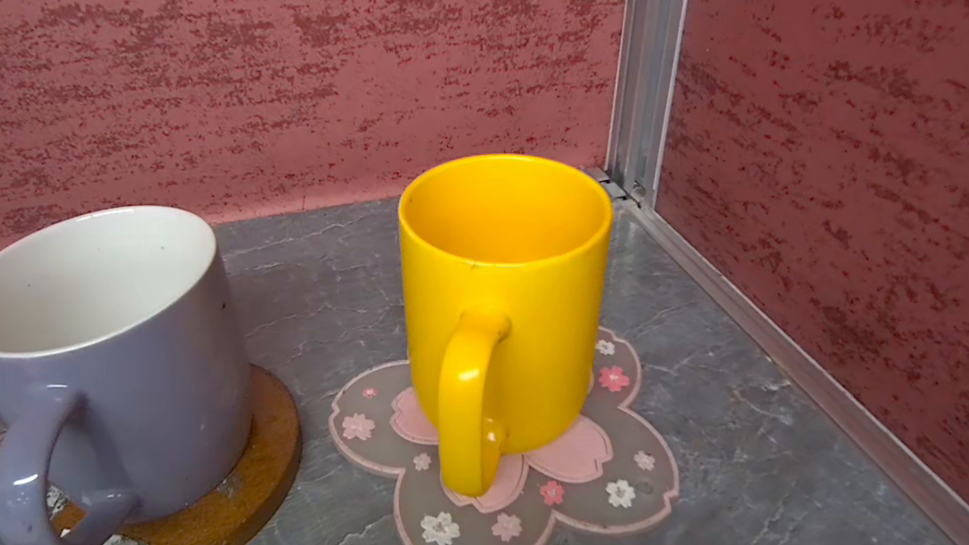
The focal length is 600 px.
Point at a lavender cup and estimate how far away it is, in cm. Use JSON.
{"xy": [132, 366], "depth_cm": 19.0}
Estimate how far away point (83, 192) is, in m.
0.437
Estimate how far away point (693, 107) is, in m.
0.453
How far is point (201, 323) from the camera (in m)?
0.208
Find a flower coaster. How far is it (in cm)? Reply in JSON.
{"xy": [613, 495], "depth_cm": 24.3}
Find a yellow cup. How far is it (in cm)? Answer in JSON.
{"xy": [506, 319], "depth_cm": 20.5}
